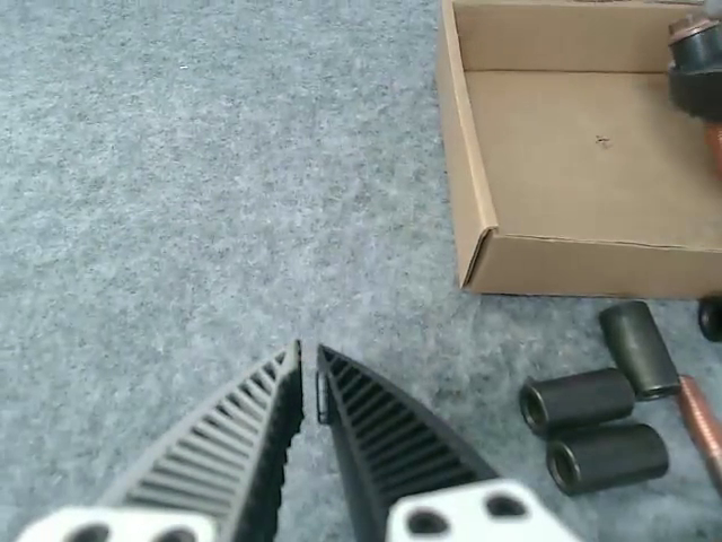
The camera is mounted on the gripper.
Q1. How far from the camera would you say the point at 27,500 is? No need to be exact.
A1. about 0.17 m

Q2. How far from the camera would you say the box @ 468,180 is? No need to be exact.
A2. about 0.19 m

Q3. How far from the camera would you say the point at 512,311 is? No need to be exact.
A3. about 0.20 m

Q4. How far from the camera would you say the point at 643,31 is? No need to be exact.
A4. about 0.28 m

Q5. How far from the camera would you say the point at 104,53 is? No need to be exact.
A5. about 0.31 m

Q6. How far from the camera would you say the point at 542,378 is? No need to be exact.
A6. about 0.19 m

